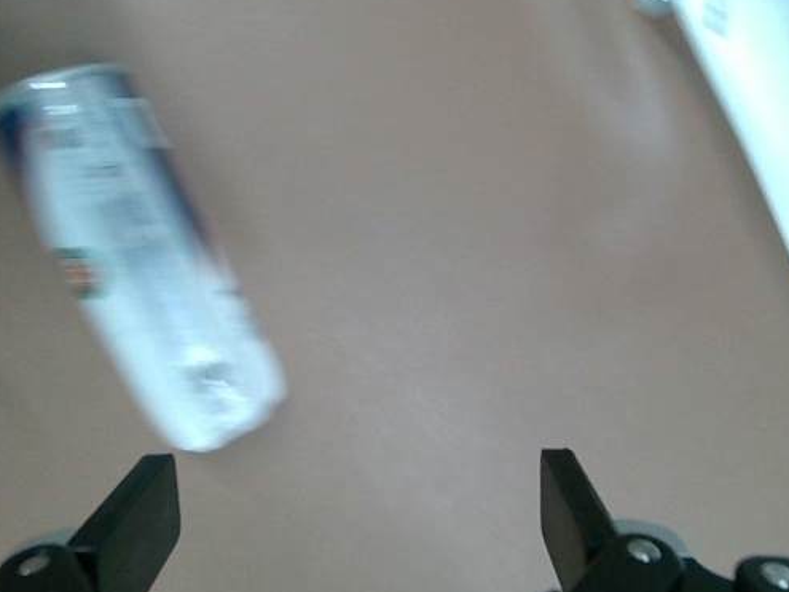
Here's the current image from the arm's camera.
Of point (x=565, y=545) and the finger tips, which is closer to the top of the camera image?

the finger tips

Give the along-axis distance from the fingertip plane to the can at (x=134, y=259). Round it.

18 centimeters

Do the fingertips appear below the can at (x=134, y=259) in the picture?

yes

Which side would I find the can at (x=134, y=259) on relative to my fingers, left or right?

left

